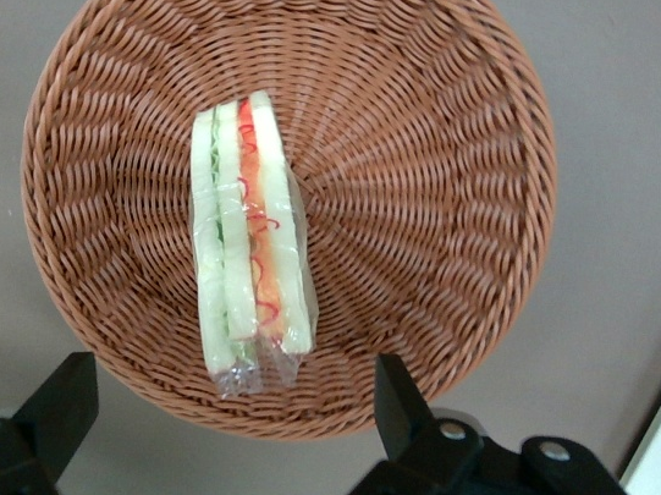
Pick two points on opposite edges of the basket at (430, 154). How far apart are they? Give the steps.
True size ≈ 29.0 cm
Opposite edges: (44, 282), (531, 67)
Size in the image = √((531 − 44)² + (282 − 67)²) = 532 px
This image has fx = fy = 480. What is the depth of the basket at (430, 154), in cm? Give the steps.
Distance from the camera = focal length × true size / size in the image = 480 × 29.0 / 532 = 26.2 cm
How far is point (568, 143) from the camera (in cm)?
29.5
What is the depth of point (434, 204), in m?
0.294
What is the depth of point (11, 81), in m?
0.308
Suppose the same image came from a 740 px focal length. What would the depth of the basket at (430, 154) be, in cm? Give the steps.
Distance from the camera = focal length × true size / size in the image = 740 × 29.0 / 532 = 40.3 cm
